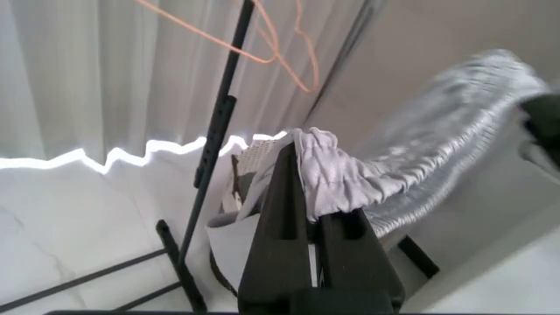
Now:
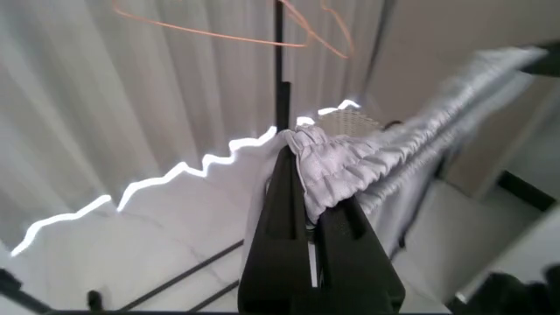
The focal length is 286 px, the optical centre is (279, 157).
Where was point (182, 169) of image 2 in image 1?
[77, 157]
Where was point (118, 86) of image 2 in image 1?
[11, 31]
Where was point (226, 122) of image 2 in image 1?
[149, 118]
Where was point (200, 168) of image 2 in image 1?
[102, 162]
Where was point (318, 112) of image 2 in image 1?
[253, 136]
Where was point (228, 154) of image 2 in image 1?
[143, 154]
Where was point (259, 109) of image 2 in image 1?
[192, 115]
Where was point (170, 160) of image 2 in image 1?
[63, 143]
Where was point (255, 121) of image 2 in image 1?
[184, 126]
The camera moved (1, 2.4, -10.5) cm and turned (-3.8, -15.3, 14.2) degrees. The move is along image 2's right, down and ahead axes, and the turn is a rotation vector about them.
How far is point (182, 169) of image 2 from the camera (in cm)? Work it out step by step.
Match in image 1: (77, 157)
Lens distortion: small
Corrected for the turn = (77, 157) rotated by (3.8, 15.3, -14.2) degrees = (178, 174)
Parallax in y = 174 - 169 = 5 px, too small to triangulate
Depth by eye: about 149.2 cm
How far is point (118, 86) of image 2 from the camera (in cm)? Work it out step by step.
Match in image 1: (11, 31)
Lens distortion: small
Corrected for the turn = (11, 31) rotated by (3.8, 15.3, -14.2) degrees = (104, 84)
Parallax in x = 104 - 118 = -14 px
Pixels from centre = 104 - 279 = -175 px
Depth = (focal length * move right - pixels from centre * move ahead) / parallax = (286 * 1 - (-175) * (-10.5)) / (-14) = (286 - 1837.5) / (-14) = -1551.5 / (-14) = 110.8 cm
